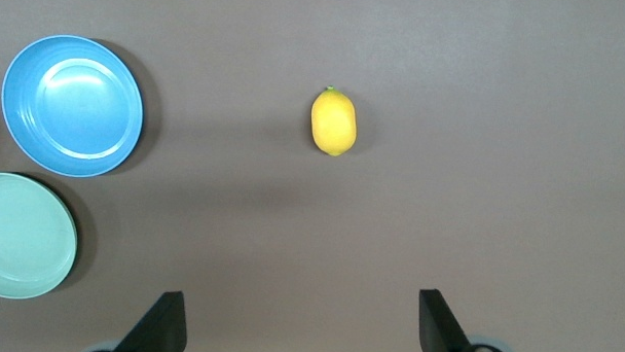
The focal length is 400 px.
From the hand's current position, the lemon is to the right.
Looking down the gripper's axis, the fingertips are behind the lemon by 0.363 m.
